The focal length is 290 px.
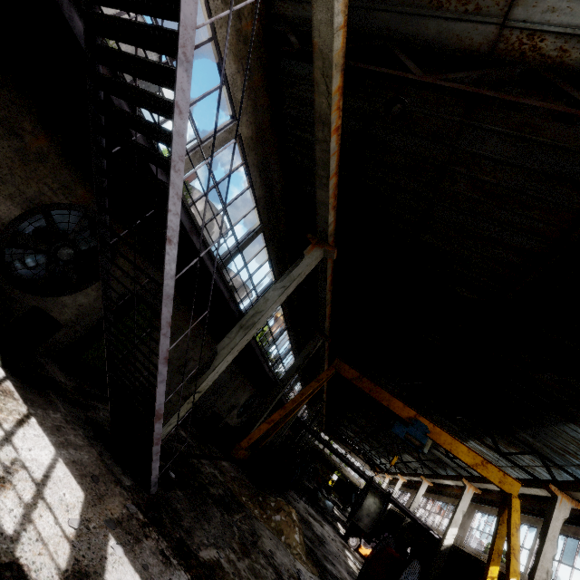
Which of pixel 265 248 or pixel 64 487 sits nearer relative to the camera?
pixel 64 487

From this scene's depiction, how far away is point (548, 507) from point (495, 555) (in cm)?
309

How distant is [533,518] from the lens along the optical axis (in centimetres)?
1738

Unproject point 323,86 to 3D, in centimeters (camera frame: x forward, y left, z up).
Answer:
(604, -69, 424)

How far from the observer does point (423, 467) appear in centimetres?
3316

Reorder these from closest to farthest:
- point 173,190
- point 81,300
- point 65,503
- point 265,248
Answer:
point 173,190
point 65,503
point 81,300
point 265,248

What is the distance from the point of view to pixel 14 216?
5.33 m

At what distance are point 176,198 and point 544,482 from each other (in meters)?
19.2

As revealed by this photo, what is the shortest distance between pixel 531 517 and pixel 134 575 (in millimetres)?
24111

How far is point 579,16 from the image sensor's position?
4.54 meters

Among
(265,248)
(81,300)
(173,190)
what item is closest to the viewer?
(173,190)

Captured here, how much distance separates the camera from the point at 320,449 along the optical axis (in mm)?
58688

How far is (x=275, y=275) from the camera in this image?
48.7ft

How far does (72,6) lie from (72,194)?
3.79 m

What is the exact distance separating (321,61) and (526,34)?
11.6 ft

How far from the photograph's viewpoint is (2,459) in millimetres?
3381

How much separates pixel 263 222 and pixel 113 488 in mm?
9304

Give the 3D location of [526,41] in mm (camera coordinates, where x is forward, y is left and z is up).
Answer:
(5059, -4134, 4339)

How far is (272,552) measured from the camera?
7195 mm

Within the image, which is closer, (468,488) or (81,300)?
(81,300)

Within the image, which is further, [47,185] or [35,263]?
[35,263]

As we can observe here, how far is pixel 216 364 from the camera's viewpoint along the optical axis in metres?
8.13

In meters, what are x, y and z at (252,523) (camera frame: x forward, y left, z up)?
(7.99, 1.04, -6.43)
